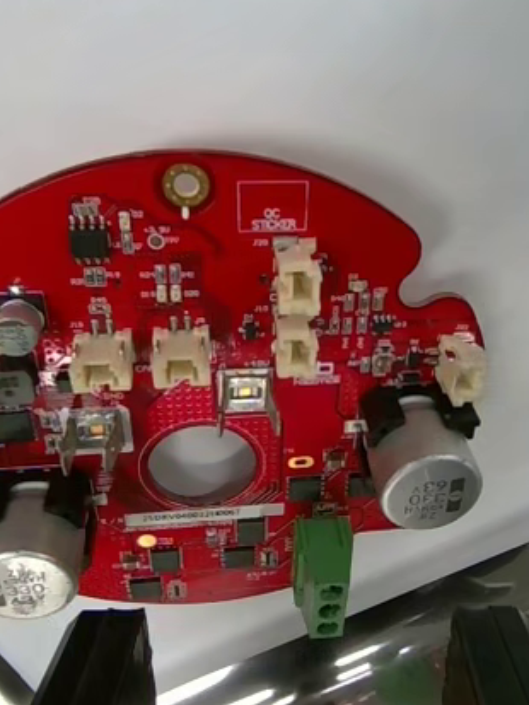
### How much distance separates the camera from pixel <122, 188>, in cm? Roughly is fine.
9 centimeters

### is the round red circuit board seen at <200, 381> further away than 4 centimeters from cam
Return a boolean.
True

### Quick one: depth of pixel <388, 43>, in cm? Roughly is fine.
9 centimeters

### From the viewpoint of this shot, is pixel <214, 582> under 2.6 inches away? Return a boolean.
False

